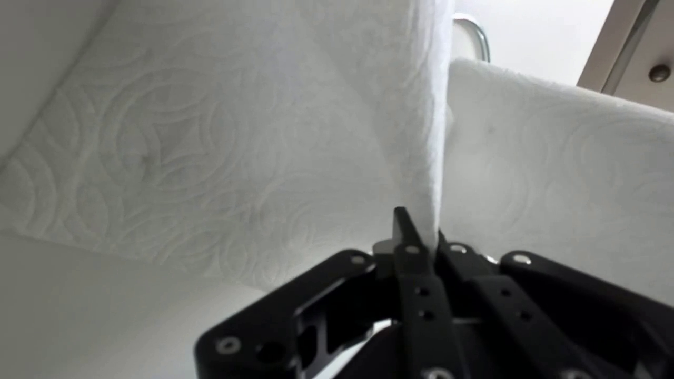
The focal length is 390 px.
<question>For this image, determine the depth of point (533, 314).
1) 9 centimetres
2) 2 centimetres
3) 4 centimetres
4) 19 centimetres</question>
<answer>1</answer>
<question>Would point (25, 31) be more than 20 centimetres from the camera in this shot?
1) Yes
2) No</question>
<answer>2</answer>
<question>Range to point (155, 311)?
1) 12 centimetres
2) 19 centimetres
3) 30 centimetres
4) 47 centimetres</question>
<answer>2</answer>
